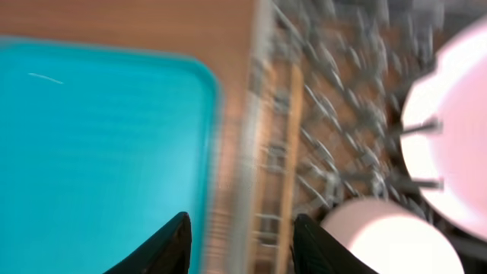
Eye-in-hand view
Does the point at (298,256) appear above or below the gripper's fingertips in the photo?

below

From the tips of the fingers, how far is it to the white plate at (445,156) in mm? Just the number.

252

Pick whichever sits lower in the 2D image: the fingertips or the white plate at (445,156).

the fingertips

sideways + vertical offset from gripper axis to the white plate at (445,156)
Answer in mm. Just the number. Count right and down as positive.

(202, 48)

